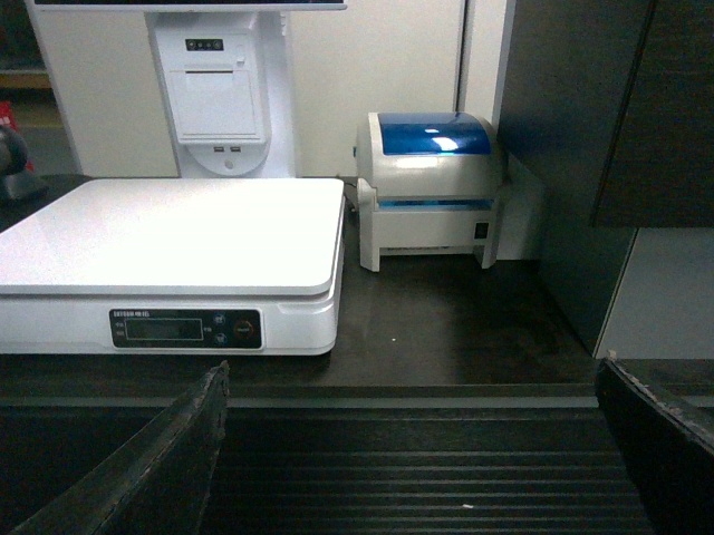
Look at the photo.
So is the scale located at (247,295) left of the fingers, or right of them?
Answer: Left.
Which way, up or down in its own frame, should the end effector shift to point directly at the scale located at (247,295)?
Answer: Down.
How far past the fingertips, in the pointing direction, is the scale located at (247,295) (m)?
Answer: 0.242 m.
